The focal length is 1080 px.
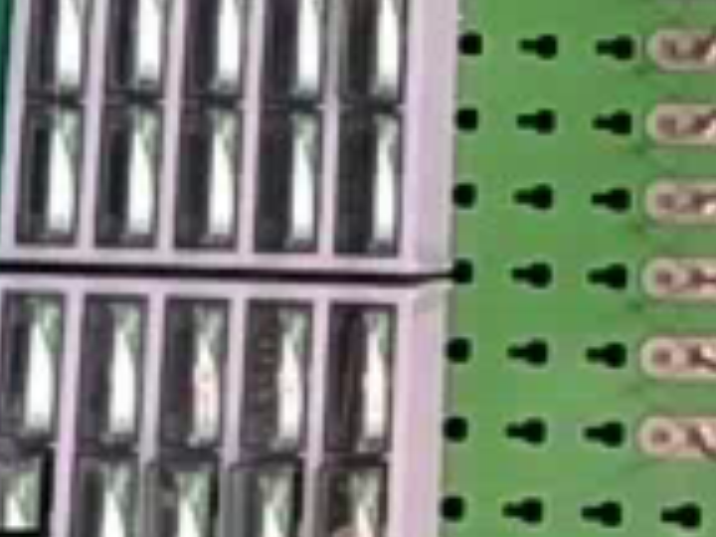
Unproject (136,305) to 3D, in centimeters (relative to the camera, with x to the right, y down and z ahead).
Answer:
(-10.5, 1.7, 56.0)

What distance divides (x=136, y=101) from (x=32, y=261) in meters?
0.095

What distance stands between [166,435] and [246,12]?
0.212m

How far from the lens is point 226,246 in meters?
0.556

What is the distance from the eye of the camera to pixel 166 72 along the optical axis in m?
0.563

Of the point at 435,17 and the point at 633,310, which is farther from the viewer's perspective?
the point at 633,310

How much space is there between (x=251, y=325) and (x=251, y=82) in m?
0.122

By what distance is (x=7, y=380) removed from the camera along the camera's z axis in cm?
57.1

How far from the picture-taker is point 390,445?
1.755 ft

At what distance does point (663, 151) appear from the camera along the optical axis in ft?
2.150

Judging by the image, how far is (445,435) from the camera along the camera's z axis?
0.692 meters

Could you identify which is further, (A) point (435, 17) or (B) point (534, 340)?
(B) point (534, 340)

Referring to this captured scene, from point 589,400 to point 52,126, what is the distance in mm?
346

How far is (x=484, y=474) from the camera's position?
67.9cm

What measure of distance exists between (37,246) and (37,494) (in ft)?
0.394

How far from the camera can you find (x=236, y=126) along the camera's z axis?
1.824ft

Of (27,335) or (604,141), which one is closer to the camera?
(27,335)

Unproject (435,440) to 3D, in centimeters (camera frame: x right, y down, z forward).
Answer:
(4.8, 10.1, 65.1)

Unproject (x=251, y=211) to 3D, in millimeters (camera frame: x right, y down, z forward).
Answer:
(-51, -30, 554)

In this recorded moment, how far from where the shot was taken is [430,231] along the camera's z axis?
0.606m

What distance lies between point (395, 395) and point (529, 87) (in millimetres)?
241
